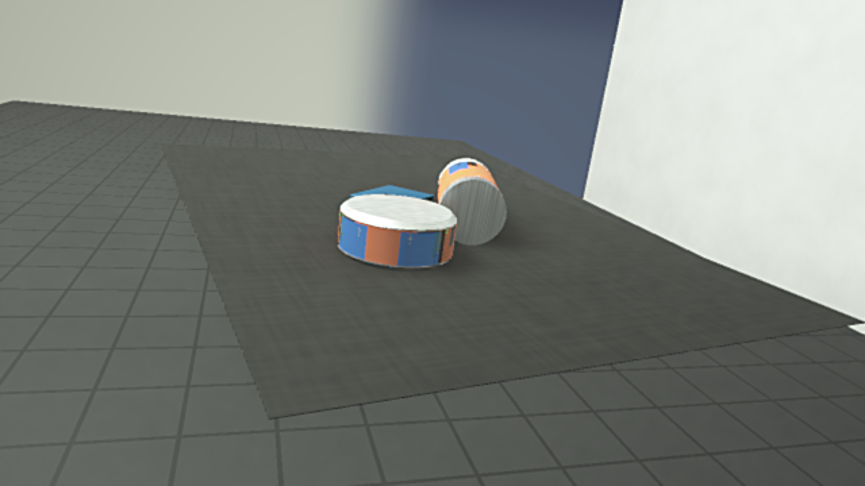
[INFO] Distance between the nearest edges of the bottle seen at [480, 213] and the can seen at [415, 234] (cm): 1.1
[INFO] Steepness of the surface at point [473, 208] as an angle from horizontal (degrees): 90
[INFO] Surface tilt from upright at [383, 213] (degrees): 88
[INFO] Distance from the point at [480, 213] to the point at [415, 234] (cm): 9.8
